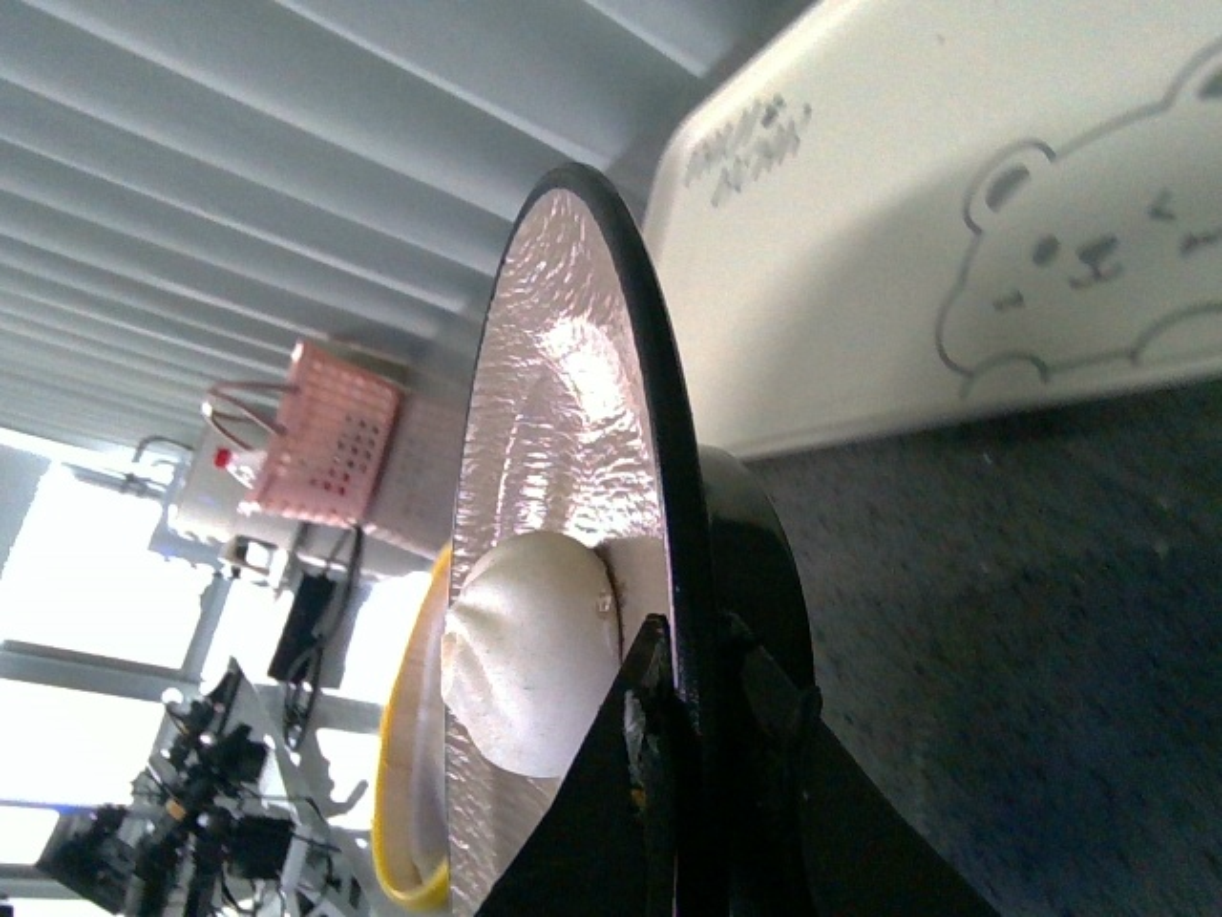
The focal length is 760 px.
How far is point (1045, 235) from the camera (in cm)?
23.3
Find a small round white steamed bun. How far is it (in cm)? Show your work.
Position in the image: (531, 625)
Endpoints: (479, 748), (581, 545)
Apparent span = √((581 - 479)² + (748 - 545)²) = 227 px
Real span ≈ 4.9 cm
Depth = focal length × real span / apparent span = 760 × 4.9 / 227 = 16.4 cm
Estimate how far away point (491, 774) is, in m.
0.233
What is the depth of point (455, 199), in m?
0.796
